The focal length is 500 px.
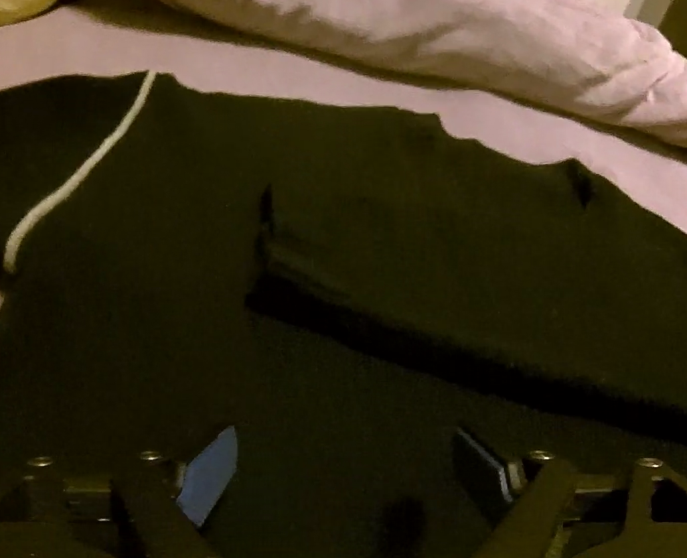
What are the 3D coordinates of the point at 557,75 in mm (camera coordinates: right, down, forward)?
(244, -237, 499)

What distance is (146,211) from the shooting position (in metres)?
0.239

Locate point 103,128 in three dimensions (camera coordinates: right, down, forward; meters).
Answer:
(-0.151, -0.098, 0.279)

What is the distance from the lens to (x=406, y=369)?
0.710 ft

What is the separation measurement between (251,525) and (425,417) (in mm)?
86

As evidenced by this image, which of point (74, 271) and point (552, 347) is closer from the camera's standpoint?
point (74, 271)

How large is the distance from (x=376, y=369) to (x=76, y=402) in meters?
0.125

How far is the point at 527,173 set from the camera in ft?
1.259

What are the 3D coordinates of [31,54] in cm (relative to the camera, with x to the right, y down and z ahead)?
(-31.0, -23.2, 38.9)

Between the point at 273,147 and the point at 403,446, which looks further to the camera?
the point at 273,147

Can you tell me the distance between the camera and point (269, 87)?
41.2 centimetres

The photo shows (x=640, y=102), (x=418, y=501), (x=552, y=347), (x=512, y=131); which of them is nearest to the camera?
(x=418, y=501)

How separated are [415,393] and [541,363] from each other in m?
0.064

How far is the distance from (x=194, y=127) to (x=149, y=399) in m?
0.194

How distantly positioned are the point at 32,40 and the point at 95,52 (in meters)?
0.098

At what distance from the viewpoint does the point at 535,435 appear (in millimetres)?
207

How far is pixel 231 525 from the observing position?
0.151 metres

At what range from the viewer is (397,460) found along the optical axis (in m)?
0.184

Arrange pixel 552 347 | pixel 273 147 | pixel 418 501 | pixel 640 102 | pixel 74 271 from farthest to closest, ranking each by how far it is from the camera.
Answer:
pixel 640 102 > pixel 273 147 > pixel 552 347 > pixel 74 271 > pixel 418 501

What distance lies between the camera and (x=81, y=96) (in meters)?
0.292

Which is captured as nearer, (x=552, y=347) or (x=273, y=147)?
(x=552, y=347)

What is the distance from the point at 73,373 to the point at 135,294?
0.152 ft

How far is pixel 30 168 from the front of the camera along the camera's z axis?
0.769 feet
